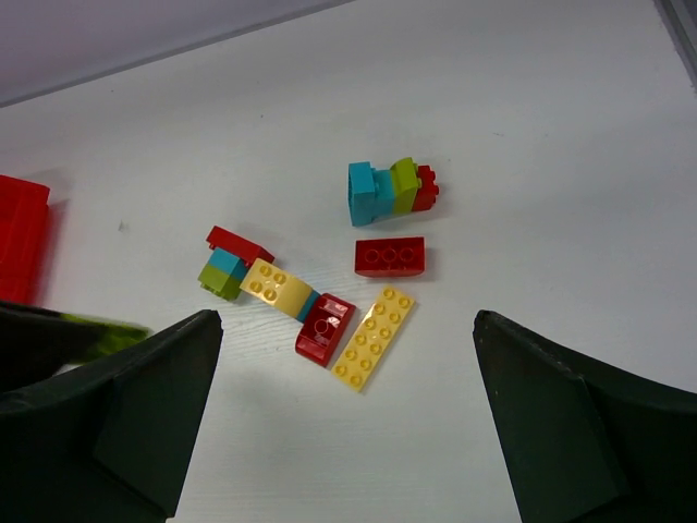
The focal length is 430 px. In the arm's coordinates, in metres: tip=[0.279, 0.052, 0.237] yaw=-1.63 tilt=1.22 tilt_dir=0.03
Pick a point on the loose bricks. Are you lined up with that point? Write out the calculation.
Loose bricks: pixel (374, 338)
Going straight down, the gripper lands at: (420, 379)
Gap right in the picture ≈ -0.037 m
Gap up in the picture ≈ 0.036 m
Picture right, in the arm's axes = (cos(yaw), sin(yaw)) = (cos(-1.63), sin(-1.63)) = (-0.059, -0.998)
Picture up, in the arm's axes = (-sin(yaw), cos(yaw)) = (0.998, -0.059)
Move = gap right * picture right + gap up * picture up = -0.037 * (-0.059, -0.998) + 0.036 * (0.998, -0.059) = (0.038, 0.035) m
Goal = tip + move = (0.279, 0.052) + (0.038, 0.035) = (0.317, 0.087) m
Length of the move = sqrt(0.038^2 + 0.035^2) = 0.052 m
Lined up (within 0.02 m)? 0.052 >= 0.02, so no
